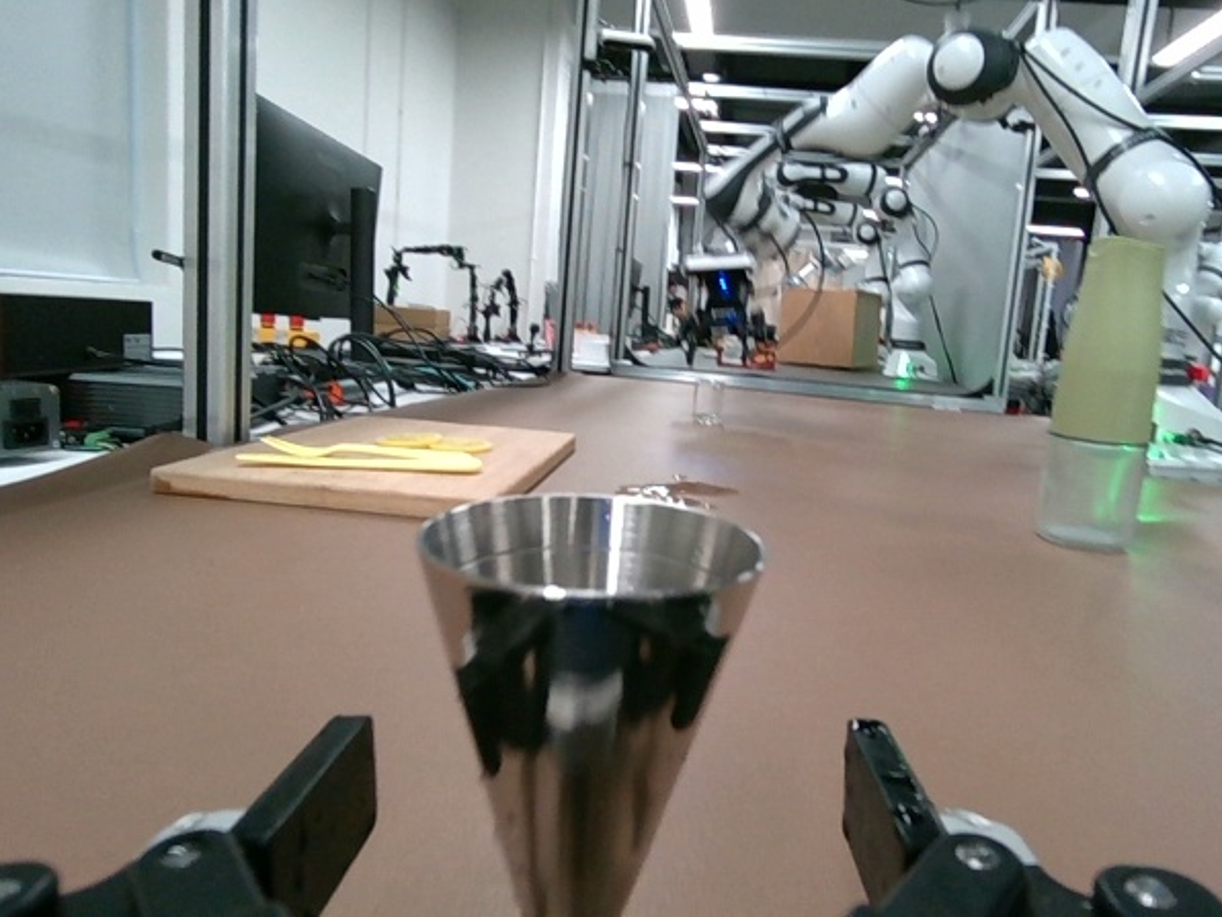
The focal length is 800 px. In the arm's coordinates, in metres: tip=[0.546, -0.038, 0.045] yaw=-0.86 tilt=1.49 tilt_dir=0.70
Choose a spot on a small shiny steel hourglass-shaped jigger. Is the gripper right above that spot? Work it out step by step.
Small shiny steel hourglass-shaped jigger: pixel (587, 700)
Going straight down, the gripper lands: below the image
Offset right in the image ≈ -0.004 m
Offset up in the image ≈ -0.036 m (as if seen from straight overhead; perspective puts the point's pixel above the landing spot)
Image right, in the arm's axes = (cos(yaw), sin(yaw)) = (cos(-0.86), sin(-0.86)) = (0.652, -0.758)
Image up, in the arm's axes = (-sin(yaw), cos(yaw)) = (0.758, 0.652)
Move = offset right × image right + offset up × image up = -0.004 × (0.652, -0.758) + (-0.036) × (0.758, 0.652) = (-0.030, -0.020) m
Target = tip + move = (0.546, -0.038) + (-0.030, -0.020) = (0.516, -0.058) m
Length of the move = √((-0.030)² + (-0.020)²) = 0.036 m
Lined up (within 0.02 m)? 0.036 ≥ 0.02, so no
